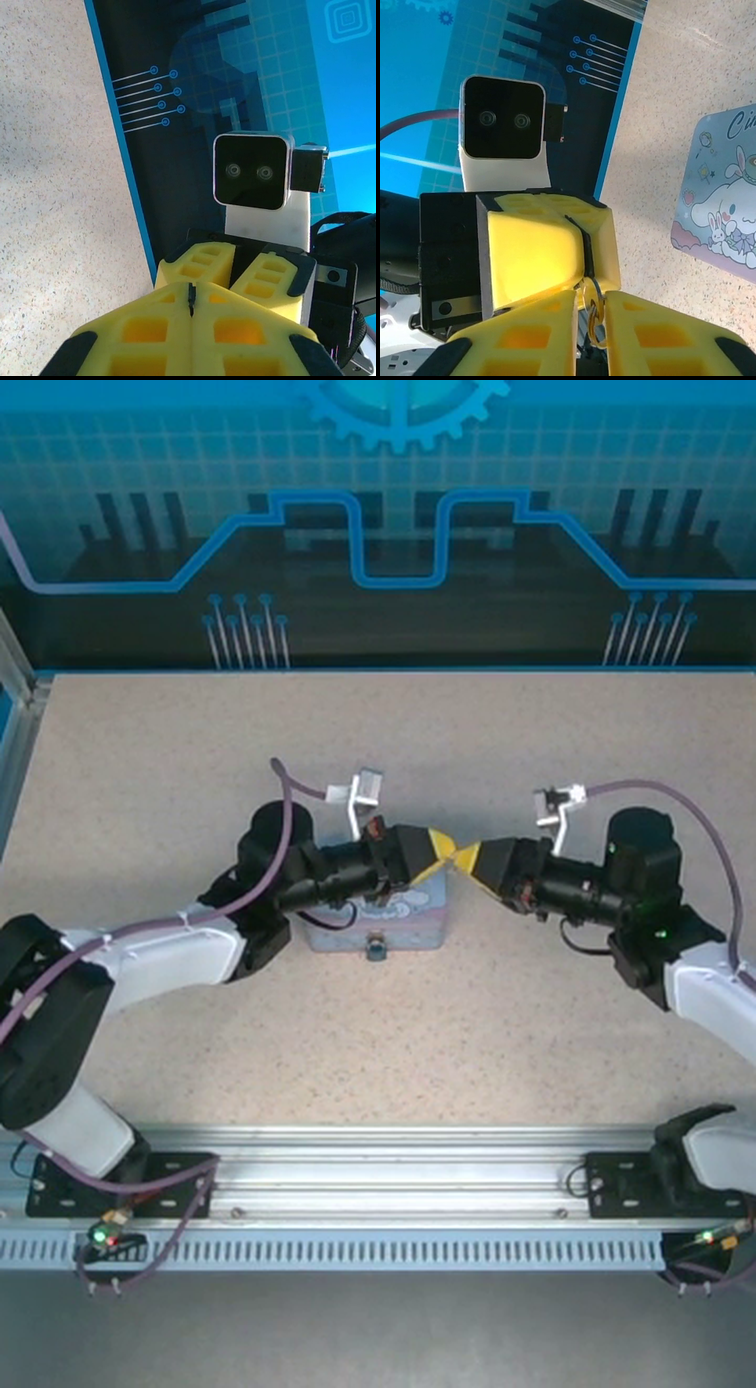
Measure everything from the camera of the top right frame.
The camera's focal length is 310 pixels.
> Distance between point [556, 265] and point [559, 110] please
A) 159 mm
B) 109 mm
B
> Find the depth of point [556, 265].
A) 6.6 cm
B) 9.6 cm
B
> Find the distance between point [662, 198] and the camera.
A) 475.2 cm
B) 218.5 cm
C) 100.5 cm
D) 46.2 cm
D
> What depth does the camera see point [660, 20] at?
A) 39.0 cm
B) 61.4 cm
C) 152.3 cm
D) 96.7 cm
B
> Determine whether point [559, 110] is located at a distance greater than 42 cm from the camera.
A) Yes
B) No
B
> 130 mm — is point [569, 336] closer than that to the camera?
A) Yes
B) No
A
